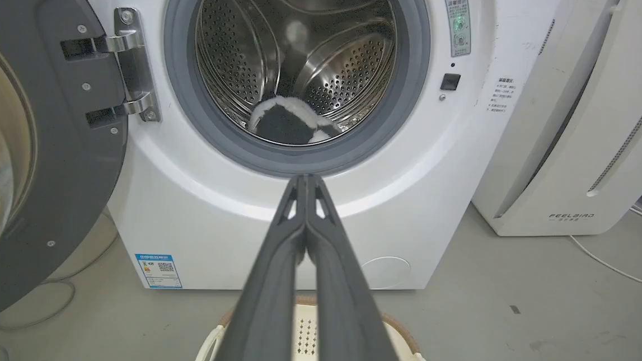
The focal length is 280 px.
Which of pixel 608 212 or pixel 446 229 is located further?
pixel 608 212

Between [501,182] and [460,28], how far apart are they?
61.3 cm

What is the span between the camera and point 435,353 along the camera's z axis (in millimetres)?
554

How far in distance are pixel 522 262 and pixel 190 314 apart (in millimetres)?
854

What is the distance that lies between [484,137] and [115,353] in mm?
744

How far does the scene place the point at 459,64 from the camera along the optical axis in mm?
365

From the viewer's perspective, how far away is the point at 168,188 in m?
0.424

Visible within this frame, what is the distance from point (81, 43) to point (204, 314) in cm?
52.4

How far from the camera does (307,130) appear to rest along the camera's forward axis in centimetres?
54.6

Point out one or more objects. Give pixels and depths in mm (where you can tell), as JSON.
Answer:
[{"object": "white cord", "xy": [616, 270]}, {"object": "plush toy", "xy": [289, 123], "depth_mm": 536}]

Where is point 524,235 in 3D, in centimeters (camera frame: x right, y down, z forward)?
(61.4, 16.8, 83.9)

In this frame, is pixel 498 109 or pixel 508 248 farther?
pixel 508 248

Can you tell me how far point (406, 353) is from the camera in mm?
419

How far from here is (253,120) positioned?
1.699ft

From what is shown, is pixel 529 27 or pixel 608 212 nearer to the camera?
pixel 529 27

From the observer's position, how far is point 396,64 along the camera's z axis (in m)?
0.385

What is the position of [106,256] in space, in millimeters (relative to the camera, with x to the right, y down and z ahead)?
(-537, 190, 662)

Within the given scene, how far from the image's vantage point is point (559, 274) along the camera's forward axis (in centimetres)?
74.3
